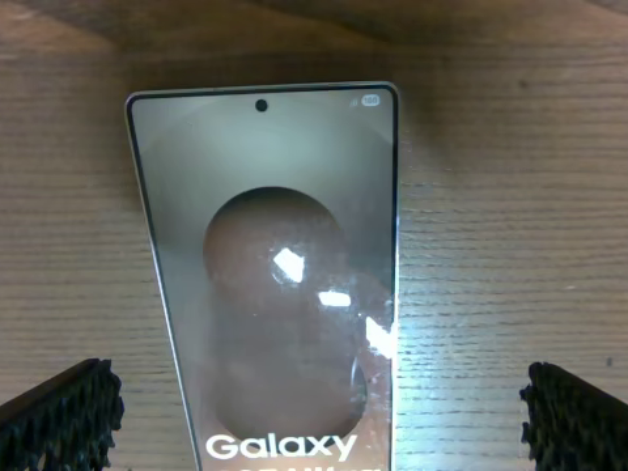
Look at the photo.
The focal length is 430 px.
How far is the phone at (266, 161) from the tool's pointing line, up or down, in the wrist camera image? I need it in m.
Looks like 0.04 metres up.
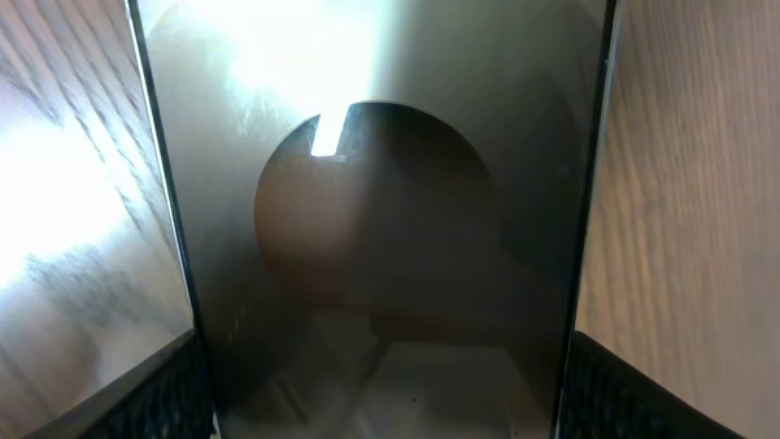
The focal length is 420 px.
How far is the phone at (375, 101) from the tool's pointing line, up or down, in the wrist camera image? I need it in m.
Looks like 0.06 metres up.
